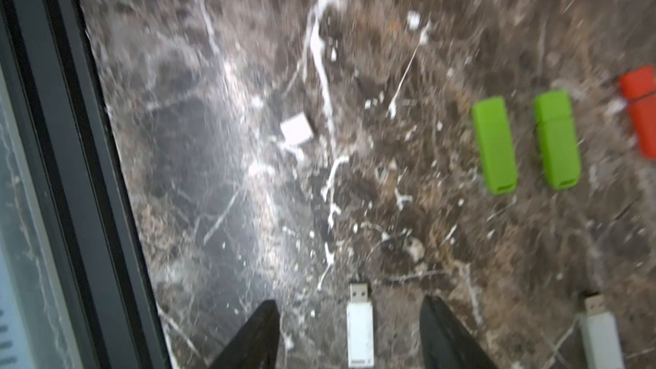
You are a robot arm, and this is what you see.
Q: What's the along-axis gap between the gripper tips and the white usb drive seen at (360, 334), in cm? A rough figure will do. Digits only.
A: 5
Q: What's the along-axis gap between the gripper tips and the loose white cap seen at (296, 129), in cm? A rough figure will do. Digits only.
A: 10
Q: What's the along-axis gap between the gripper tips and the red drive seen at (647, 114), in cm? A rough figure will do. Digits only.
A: 10
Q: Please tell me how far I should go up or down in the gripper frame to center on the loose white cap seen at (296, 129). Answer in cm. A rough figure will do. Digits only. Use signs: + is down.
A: -3
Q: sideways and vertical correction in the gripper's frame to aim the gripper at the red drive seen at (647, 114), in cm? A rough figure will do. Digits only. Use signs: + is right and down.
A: [19, -4]
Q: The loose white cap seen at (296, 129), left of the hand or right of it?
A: left
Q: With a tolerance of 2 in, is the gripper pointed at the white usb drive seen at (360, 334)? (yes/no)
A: No.
